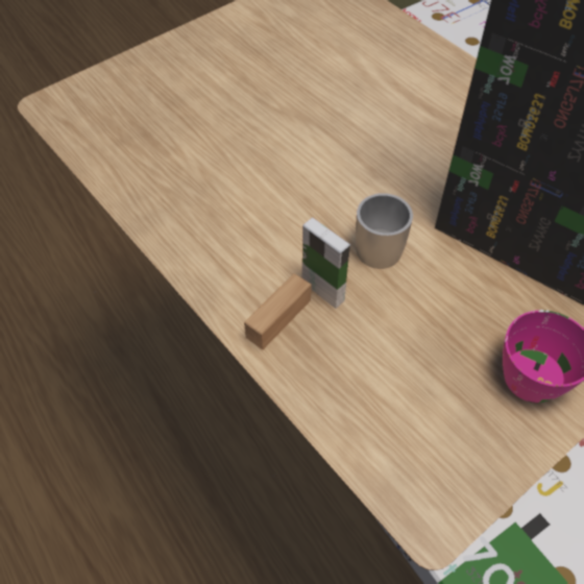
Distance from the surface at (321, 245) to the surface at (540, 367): 6.4in
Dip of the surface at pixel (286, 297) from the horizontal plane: 1 deg
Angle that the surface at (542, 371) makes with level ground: 0 deg
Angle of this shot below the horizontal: 55 deg
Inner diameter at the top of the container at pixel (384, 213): 1.4in
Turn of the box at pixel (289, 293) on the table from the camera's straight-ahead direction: 40 deg
